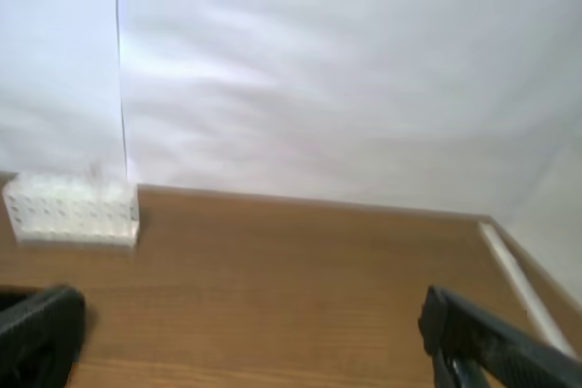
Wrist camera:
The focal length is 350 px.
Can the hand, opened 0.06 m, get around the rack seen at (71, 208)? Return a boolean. False
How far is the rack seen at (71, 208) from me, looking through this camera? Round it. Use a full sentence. The distance from the camera to the rack seen at (71, 208) is 0.52 m.
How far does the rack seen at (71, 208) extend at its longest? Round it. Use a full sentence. Physically, the rack seen at (71, 208) is about 0.19 m in length.
